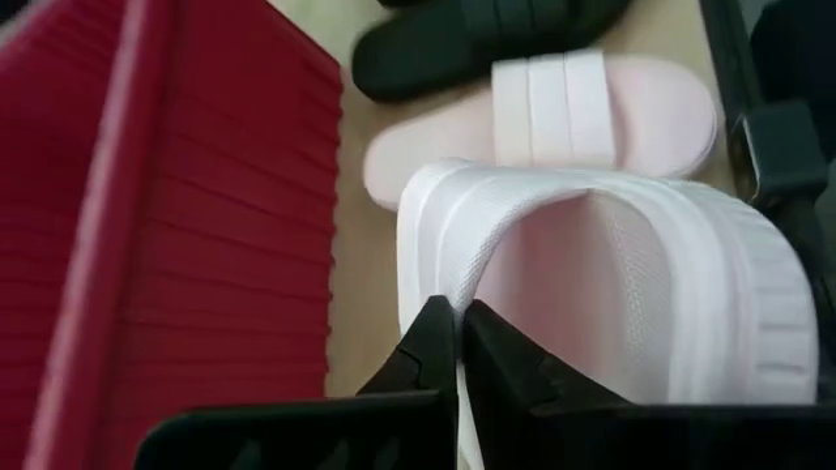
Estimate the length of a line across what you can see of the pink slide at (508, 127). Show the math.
Real size ≈ 23.9 cm
Endpoints: (372, 143), (713, 105)
Size in the image = √((713 − 372)² + (143 − 105)²) = 343 px
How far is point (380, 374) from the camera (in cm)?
6.6
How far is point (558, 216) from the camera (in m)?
0.14
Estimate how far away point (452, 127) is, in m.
0.33
